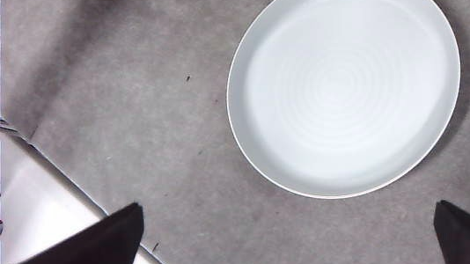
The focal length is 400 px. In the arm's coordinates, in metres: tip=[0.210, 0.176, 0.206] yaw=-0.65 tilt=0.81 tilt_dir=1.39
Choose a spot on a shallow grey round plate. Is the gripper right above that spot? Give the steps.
Shallow grey round plate: at (342, 81)
Going straight down, the gripper lands at: (400, 238)
Offset right in the picture ≈ -0.033 m
Offset up in the picture ≈ 0.122 m
Picture right, in the arm's axes = (cos(yaw), sin(yaw)) = (cos(-0.65), sin(-0.65)) = (0.796, -0.605)
Picture up, in the arm's axes = (-sin(yaw), cos(yaw)) = (0.605, 0.796)
Move = offset right · picture right + offset up · picture up = -0.033 · (0.796, -0.605) + 0.122 · (0.605, 0.796) = (0.048, 0.117) m
Goal = tip + move = (0.210, 0.176) + (0.048, 0.117) = (0.258, 0.293) m
Length of the move = √(0.048² + 0.117²) = 0.126 m
Lined up (within 0.02 m)? 0.126 ≥ 0.02, so no
